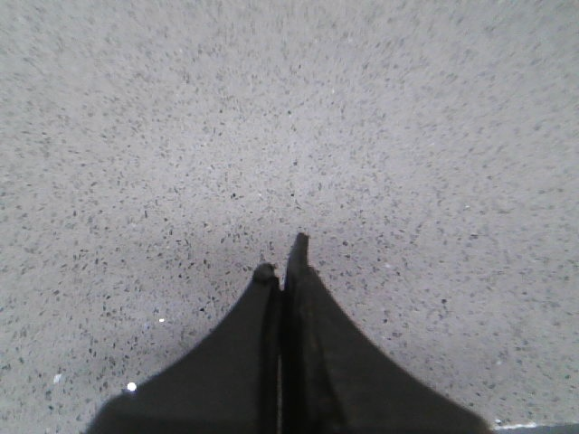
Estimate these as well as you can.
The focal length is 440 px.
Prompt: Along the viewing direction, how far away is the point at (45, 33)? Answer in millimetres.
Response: 280 mm

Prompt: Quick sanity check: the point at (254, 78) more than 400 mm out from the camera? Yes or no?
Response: No

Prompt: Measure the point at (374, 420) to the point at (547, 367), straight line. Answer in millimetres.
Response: 219 mm

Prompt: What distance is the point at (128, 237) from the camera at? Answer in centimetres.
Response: 24.1 cm

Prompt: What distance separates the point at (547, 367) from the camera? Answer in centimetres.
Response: 22.9 cm

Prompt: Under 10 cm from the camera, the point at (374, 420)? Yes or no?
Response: Yes

